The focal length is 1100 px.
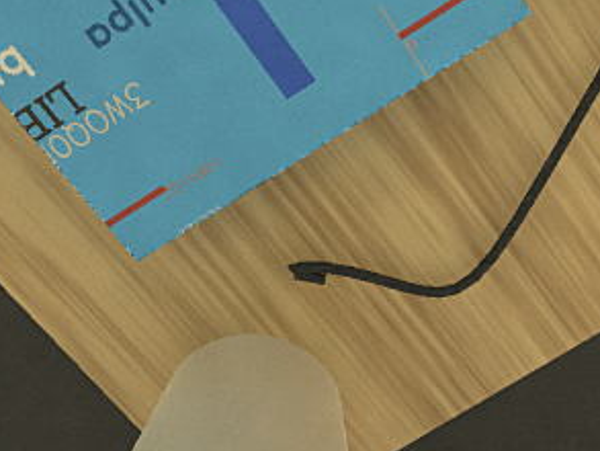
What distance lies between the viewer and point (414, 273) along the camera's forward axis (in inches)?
12.63

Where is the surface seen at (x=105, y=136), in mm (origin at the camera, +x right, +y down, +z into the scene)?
(-49, -23, 284)

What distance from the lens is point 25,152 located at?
1.025 feet

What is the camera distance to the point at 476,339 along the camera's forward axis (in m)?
0.33

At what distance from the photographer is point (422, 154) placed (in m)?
0.30

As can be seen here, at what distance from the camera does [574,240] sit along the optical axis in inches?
12.32

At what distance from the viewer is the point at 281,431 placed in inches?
11.16

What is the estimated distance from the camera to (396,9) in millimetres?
264

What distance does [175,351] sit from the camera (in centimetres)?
33.7

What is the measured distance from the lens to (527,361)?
1.086ft

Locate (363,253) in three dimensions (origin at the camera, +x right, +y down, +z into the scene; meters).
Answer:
(0.018, 0.008, 0.319)
